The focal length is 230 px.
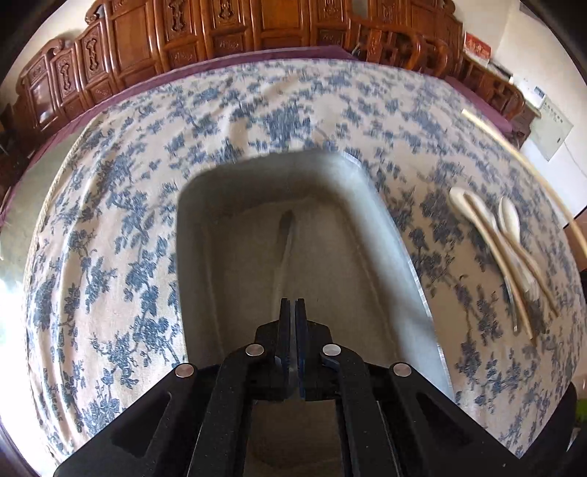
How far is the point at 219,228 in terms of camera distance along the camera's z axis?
0.560 ft

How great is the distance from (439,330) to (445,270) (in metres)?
0.05

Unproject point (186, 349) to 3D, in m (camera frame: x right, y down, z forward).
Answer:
(-0.050, 0.046, 0.089)

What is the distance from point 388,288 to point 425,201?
0.12m

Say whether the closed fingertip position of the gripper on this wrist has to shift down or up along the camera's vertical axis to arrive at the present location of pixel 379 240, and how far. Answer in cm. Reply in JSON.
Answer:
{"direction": "up", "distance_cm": 4.0}

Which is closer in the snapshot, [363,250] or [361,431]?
[361,431]

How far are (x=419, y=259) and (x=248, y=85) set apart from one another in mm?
364

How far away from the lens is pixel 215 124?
246 mm

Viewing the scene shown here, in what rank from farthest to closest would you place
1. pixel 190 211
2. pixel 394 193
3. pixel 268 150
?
pixel 268 150 → pixel 394 193 → pixel 190 211

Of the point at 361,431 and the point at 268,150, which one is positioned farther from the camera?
the point at 268,150

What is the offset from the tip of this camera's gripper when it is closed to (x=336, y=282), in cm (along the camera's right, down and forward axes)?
(3.1, -1.1, 2.9)

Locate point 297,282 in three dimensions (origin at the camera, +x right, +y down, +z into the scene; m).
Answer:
(0.003, 0.023, 0.159)

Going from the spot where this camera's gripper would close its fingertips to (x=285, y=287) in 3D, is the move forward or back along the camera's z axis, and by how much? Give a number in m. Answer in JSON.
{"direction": "forward", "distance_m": 0.026}

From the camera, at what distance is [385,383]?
0.07 meters

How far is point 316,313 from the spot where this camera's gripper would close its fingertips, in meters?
0.03

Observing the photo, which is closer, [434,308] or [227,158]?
[434,308]

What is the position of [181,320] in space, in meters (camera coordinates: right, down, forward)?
(-0.053, 0.034, 0.094)

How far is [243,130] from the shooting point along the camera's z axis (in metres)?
0.24

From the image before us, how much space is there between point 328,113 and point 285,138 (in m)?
0.09

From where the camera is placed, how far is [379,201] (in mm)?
129

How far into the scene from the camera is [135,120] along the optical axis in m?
0.27

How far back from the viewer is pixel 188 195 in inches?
5.12

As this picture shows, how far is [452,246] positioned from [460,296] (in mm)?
48

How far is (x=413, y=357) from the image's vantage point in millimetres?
117

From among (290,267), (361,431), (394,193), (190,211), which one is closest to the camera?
(361,431)

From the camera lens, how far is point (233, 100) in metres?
0.28

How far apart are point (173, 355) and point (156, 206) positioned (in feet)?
0.46
